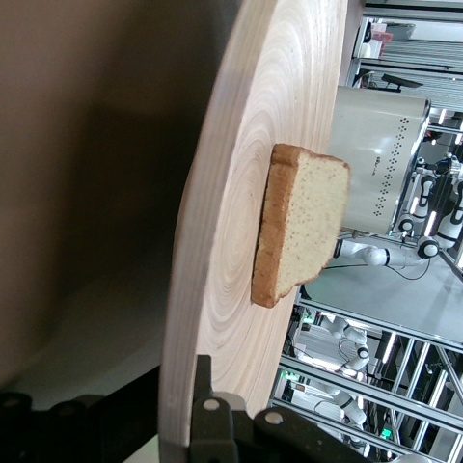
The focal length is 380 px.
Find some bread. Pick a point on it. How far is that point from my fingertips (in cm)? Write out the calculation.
Where the fingertips would meet: at (180, 377), depth ~ 16.4 cm
Bread: at (307, 193), depth ~ 20.7 cm
Ahead = object depth - fingertip depth = 20.7 - 16.4 = 4.3 cm
Right of the fingertips ~ 6.8 cm
Down from the fingertips ~ -8.6 cm
Distance = sqrt(ahead**2 + right**2 + down**2) = sqrt(4.3**2 + 6.8**2 + (-8.6)**2) = 11.8 cm
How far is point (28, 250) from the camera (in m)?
0.109
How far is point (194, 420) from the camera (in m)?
0.108
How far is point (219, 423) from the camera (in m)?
0.106
